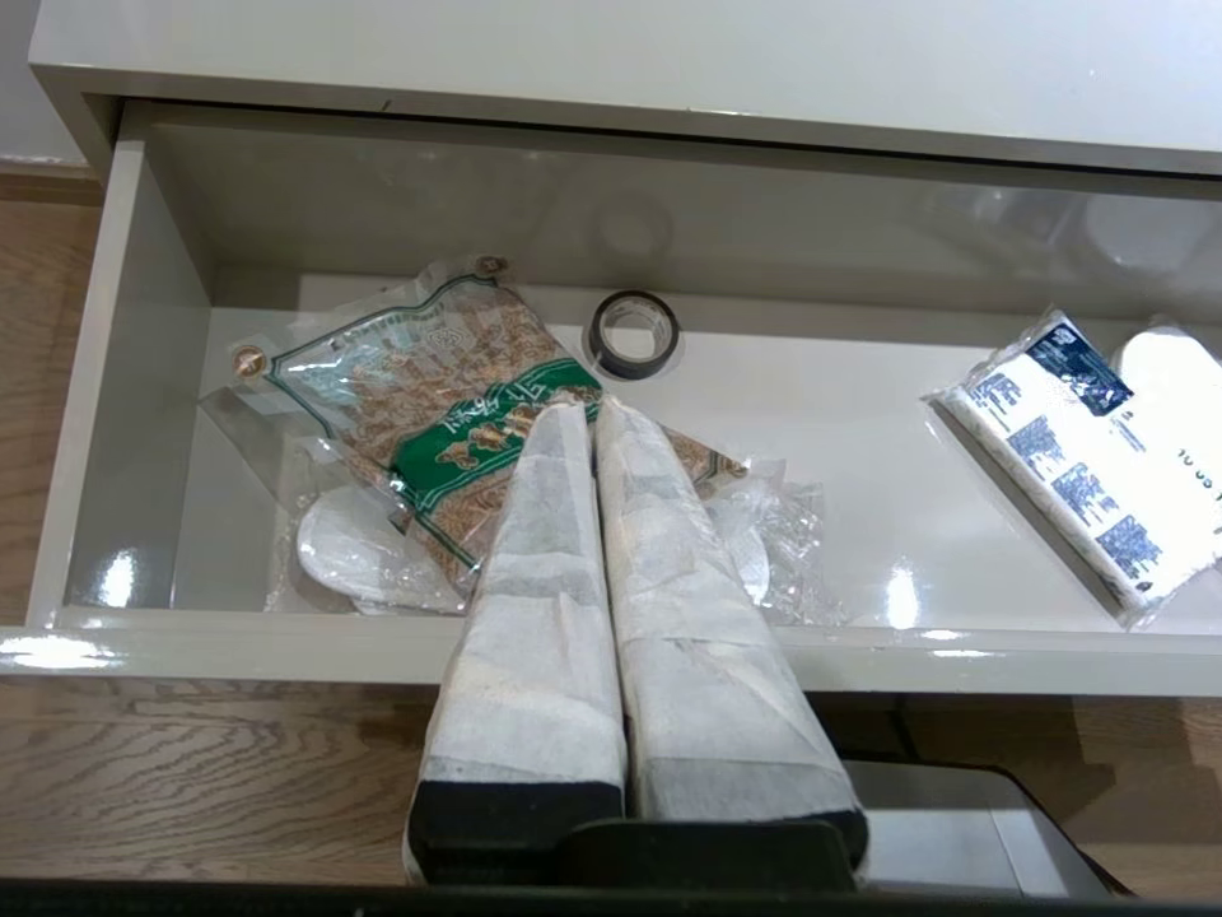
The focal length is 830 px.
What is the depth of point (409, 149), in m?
0.469
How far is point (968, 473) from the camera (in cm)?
62.0
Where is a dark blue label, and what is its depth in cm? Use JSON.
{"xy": [1062, 352], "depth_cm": 59.8}
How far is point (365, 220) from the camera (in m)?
0.548
